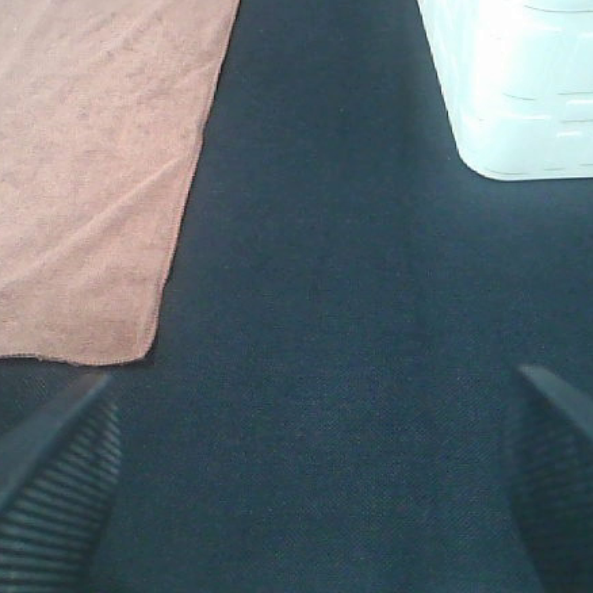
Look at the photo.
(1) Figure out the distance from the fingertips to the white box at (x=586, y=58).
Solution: Around 0.349 m.
